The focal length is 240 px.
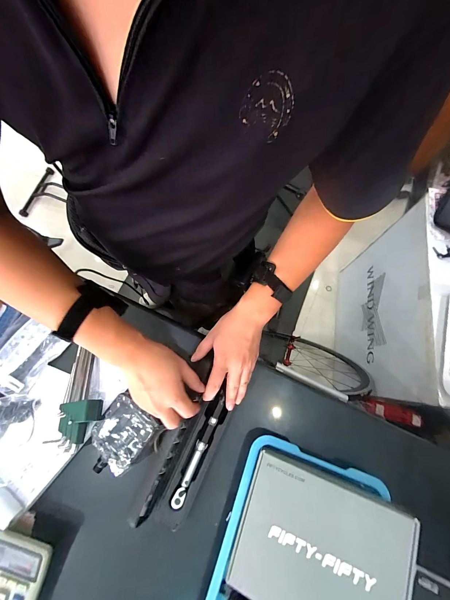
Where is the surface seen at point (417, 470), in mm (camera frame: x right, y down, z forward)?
(319, 282, 406)

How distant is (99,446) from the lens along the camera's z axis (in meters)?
0.39

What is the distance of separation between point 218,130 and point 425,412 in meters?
1.40

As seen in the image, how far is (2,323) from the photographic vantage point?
497 mm

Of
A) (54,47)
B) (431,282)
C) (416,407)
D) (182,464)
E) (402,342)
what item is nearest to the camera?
(54,47)

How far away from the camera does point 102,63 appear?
154 millimetres

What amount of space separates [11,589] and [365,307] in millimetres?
1285

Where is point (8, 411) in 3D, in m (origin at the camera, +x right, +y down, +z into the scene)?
(-0.369, 0.190, 0.417)

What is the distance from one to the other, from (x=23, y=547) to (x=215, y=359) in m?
0.39

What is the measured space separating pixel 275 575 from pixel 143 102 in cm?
54.5

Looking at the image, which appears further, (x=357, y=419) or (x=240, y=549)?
(x=357, y=419)

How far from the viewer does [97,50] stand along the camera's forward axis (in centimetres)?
14.9

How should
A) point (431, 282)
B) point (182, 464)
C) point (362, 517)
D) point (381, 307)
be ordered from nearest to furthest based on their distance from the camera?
point (362, 517) → point (182, 464) → point (431, 282) → point (381, 307)

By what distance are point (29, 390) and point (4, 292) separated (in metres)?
0.29

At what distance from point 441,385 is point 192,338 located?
0.65 metres

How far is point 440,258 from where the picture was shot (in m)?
0.75

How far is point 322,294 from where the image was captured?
142.4 cm

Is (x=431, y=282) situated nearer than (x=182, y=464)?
No

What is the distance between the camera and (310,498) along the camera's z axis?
0.35 meters

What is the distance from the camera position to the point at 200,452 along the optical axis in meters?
0.41

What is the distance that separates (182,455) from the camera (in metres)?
0.41

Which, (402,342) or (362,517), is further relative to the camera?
(402,342)

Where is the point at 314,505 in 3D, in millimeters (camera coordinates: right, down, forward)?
(127, 292, 348)
